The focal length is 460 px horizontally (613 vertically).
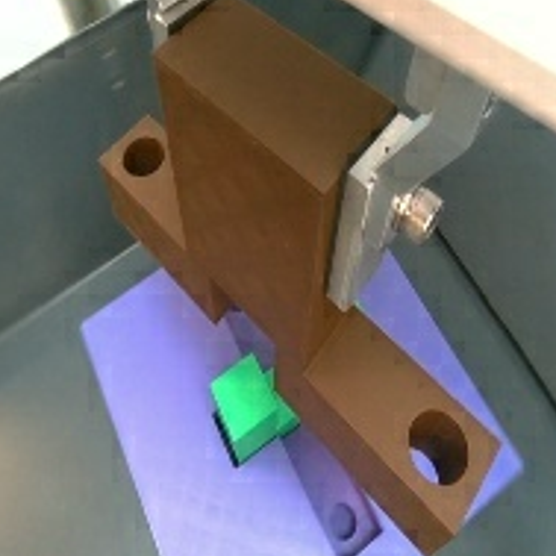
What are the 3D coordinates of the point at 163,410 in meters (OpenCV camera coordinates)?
(-0.081, 0.070, 0.318)

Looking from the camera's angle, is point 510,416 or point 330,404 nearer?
point 330,404

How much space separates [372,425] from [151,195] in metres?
0.117

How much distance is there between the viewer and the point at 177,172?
15.4cm

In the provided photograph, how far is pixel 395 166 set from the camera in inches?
4.24

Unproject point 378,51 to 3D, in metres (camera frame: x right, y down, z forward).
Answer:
(0.096, -0.164, 0.454)

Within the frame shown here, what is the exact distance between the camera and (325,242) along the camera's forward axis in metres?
0.120

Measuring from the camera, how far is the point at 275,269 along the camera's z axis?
139 millimetres

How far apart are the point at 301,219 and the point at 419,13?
0.165 ft

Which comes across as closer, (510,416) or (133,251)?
(510,416)

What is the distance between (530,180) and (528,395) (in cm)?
13.0

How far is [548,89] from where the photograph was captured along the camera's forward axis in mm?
65

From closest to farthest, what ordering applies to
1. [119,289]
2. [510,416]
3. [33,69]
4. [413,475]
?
1. [413,475]
2. [33,69]
3. [510,416]
4. [119,289]

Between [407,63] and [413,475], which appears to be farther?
[407,63]

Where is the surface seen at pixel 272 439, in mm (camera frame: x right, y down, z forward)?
(-4, 84, 314)

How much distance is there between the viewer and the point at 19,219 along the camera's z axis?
349 mm

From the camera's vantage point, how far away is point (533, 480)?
1.193ft

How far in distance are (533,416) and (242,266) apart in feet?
1.066

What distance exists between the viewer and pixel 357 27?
437 millimetres

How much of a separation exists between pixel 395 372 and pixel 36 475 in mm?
311

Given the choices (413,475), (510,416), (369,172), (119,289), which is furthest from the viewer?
(119,289)

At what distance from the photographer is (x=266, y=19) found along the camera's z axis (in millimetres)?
134

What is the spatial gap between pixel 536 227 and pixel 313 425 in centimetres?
28.1
